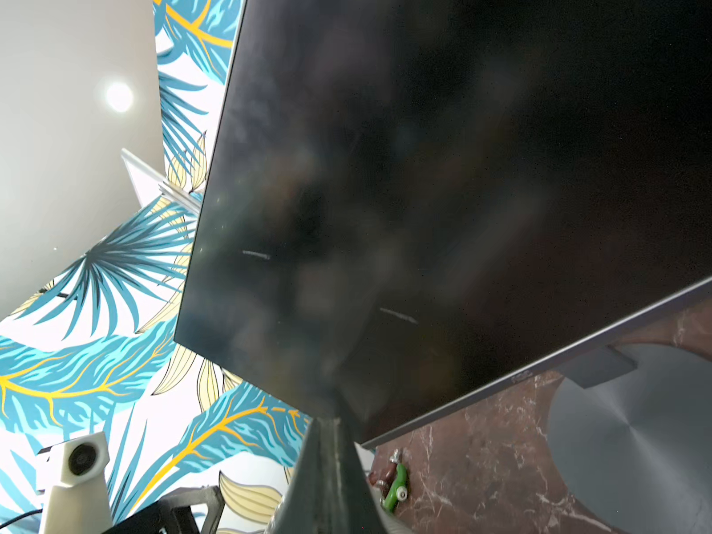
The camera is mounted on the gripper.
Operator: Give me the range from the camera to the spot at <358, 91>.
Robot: Its depth is about 19.6 cm.
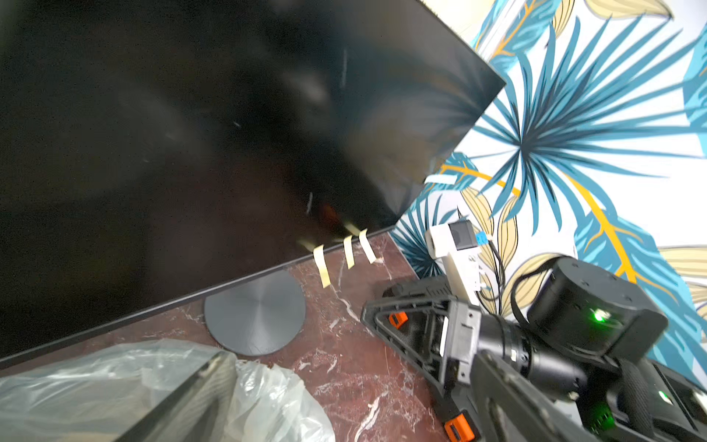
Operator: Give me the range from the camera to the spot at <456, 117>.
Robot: Its depth is about 40.1 cm.
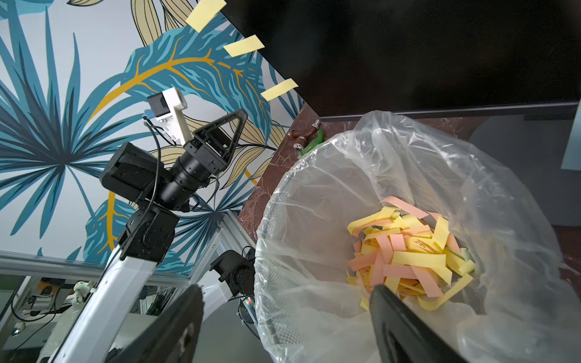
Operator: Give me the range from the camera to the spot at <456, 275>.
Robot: Its depth is about 27.6 cm.
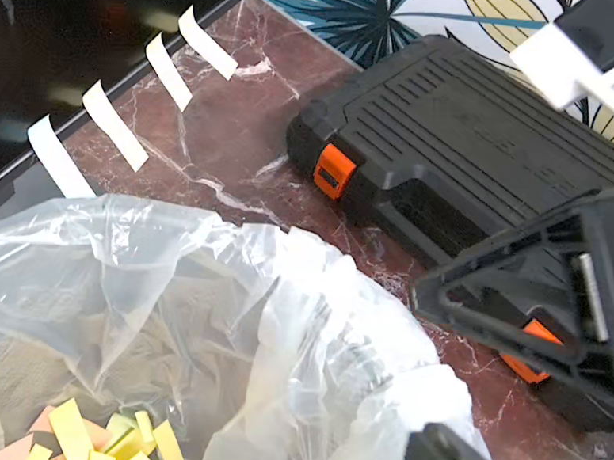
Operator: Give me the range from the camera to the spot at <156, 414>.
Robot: Its depth is about 36.9 cm.
